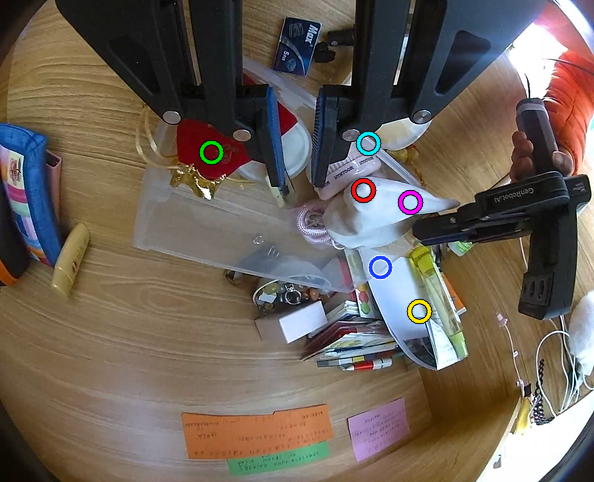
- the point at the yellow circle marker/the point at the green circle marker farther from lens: the point at the yellow circle marker
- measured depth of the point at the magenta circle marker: 6 inches
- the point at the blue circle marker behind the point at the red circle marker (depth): 5 inches
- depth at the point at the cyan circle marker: 5 inches
